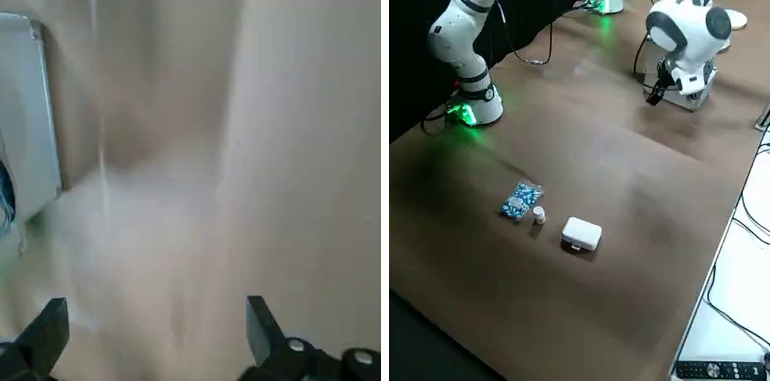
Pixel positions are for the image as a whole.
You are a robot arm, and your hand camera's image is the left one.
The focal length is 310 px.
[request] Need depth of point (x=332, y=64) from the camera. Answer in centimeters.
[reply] approx. 27.9 centimeters
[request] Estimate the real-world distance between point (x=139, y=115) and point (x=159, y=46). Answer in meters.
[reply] approx. 0.082 meters
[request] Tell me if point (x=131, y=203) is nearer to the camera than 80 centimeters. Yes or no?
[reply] yes
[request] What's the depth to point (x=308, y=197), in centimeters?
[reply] approx. 34.3 centimeters
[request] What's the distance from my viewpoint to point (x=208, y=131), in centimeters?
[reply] approx. 34.8 centimeters
